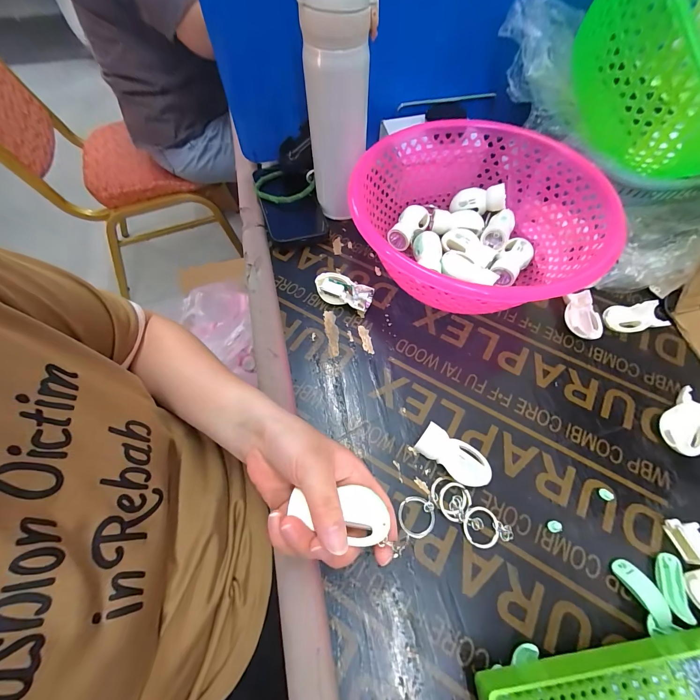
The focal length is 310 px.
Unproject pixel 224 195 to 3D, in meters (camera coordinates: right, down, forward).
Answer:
(-0.517, -0.638, 1.298)

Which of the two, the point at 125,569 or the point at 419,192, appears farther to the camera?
the point at 419,192

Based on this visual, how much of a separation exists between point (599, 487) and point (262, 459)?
0.932 feet

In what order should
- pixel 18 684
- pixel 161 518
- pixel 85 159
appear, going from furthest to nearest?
pixel 85 159
pixel 161 518
pixel 18 684

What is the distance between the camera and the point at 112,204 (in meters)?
0.889

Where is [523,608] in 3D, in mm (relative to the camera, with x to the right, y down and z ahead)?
(128, 191, 232)

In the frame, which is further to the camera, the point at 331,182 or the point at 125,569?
the point at 331,182

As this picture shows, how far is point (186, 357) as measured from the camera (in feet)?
1.083

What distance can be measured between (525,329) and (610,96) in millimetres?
226

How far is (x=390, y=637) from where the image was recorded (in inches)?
8.87

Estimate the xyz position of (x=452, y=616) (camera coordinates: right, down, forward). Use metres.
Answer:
(0.075, 0.196, 0.231)

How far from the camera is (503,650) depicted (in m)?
0.221

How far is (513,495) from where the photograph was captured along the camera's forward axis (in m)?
0.269

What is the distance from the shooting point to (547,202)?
37.3 cm

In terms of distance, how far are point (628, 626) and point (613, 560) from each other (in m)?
0.040

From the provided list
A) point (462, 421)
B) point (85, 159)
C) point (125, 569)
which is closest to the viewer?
point (125, 569)

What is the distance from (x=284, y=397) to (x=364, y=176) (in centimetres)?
24.7

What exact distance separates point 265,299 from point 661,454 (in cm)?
41.4

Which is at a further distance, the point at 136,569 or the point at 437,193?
the point at 437,193

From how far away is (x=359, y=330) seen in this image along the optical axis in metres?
0.350

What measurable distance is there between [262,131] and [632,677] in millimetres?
653

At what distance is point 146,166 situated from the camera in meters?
0.915

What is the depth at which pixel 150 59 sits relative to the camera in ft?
2.247
